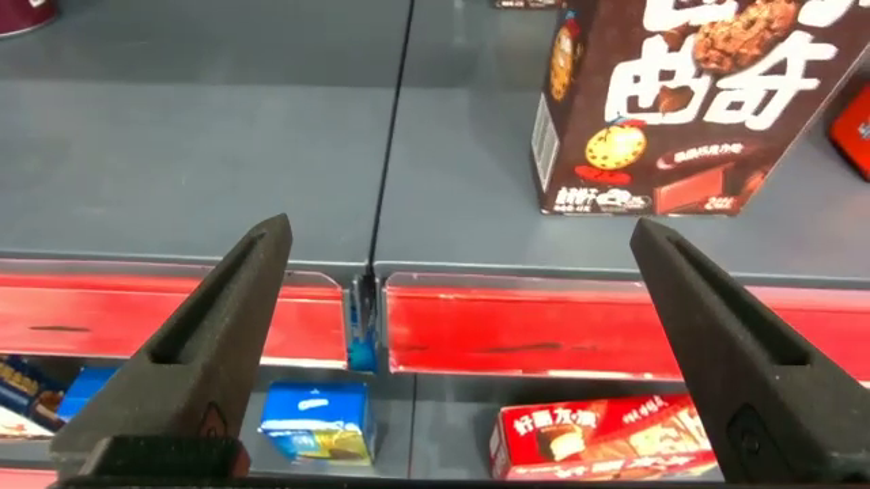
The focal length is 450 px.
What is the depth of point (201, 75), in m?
0.271
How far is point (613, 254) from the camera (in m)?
0.183
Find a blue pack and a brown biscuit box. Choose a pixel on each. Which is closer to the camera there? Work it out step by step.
Blue pack: at (316, 417), depth ≈ 41.4 cm
Brown biscuit box: at (680, 110), depth ≈ 15.5 cm
Comparison: 15.5 < 41.4
Closer: brown biscuit box
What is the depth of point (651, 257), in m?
0.112
